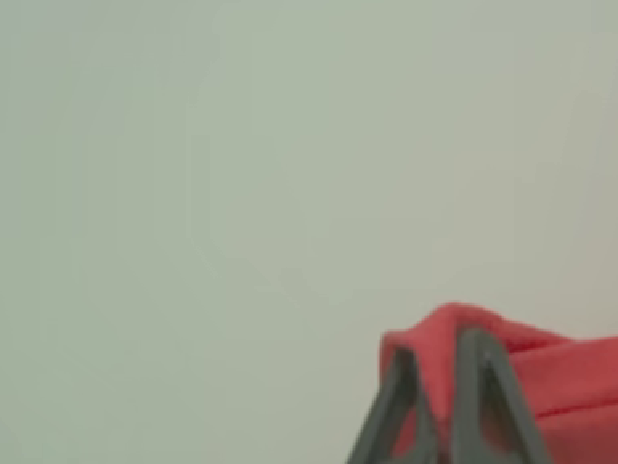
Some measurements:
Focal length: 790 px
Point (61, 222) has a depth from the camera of 24.5 cm.
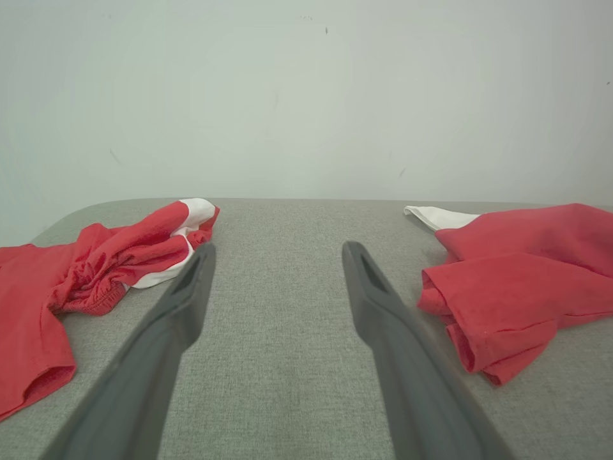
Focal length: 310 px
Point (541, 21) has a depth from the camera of 58.3 cm.
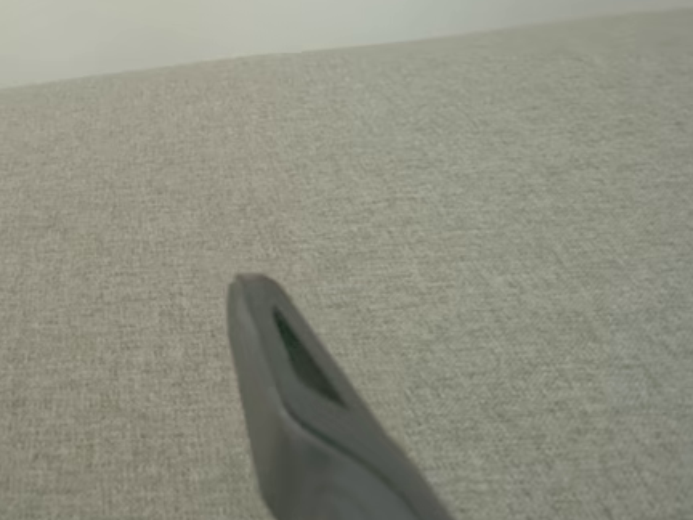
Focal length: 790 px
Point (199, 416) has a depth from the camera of 17.0 cm.
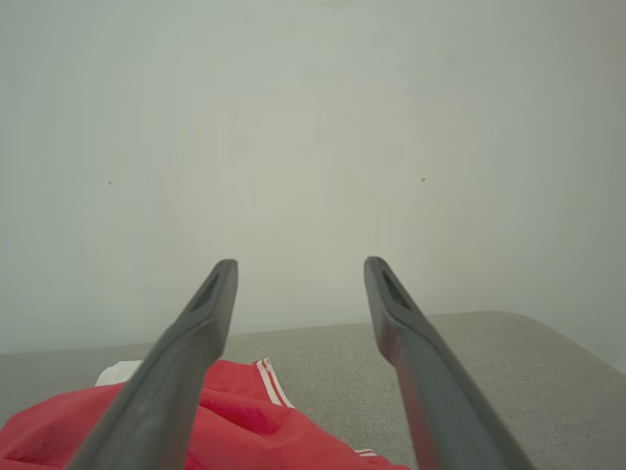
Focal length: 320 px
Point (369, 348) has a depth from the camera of 40.3 cm.
